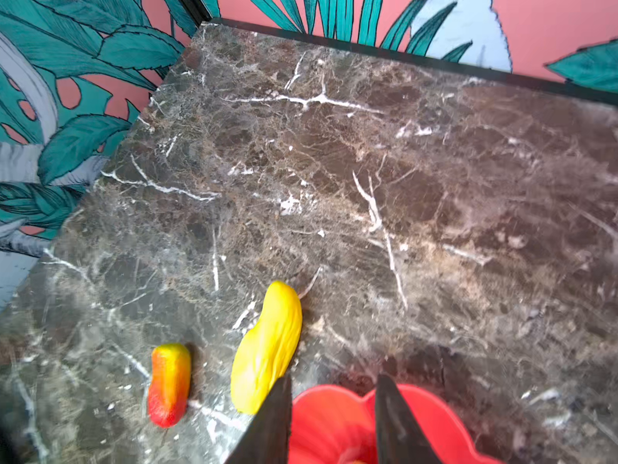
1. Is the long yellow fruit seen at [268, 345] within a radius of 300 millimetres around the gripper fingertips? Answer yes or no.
Yes
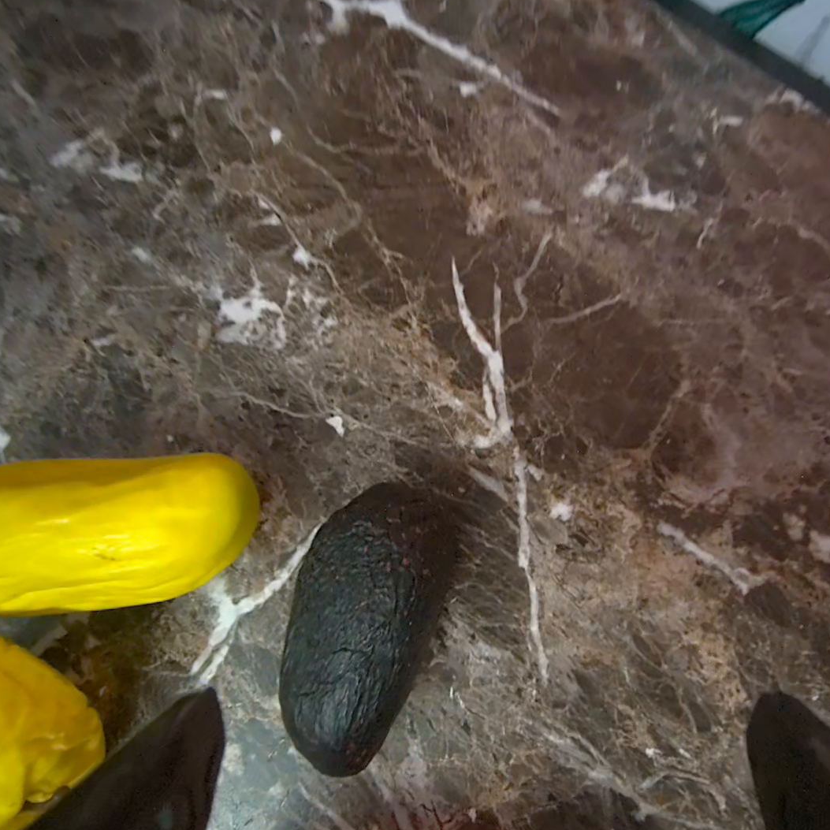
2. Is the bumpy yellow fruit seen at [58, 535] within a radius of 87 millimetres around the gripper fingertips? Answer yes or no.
No
